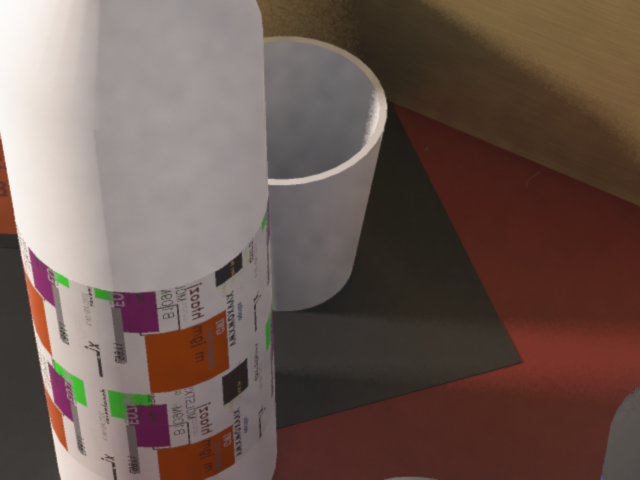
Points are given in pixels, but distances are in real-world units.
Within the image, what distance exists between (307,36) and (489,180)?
0.353 ft

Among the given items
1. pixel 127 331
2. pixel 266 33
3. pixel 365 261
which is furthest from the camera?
pixel 266 33

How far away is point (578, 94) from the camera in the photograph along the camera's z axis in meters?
0.855

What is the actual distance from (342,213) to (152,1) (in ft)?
0.766

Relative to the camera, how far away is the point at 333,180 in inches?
31.79

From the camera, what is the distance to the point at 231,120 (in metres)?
0.647

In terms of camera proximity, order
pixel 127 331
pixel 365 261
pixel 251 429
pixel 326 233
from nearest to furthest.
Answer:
pixel 127 331, pixel 251 429, pixel 326 233, pixel 365 261

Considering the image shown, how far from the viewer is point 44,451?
832mm

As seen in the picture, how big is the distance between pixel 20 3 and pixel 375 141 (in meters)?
0.220

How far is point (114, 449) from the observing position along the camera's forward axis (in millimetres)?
757

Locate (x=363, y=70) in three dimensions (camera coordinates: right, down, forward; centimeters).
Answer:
(1.8, -6.9, 84.3)

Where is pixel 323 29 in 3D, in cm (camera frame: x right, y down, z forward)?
(0.2, -9.5, 93.2)

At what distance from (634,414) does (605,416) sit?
7.18 inches

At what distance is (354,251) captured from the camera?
34.52 inches

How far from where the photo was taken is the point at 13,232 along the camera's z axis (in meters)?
0.895

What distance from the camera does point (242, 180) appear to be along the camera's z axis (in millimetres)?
673

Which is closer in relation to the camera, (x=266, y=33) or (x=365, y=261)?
(x=365, y=261)

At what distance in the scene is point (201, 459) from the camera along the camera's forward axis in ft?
2.507

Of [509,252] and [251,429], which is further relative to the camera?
[509,252]

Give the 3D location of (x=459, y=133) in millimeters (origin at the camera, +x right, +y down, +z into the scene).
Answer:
(64, -49, 949)

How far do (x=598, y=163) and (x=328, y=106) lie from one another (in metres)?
0.125

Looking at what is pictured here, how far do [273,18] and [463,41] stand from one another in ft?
0.386
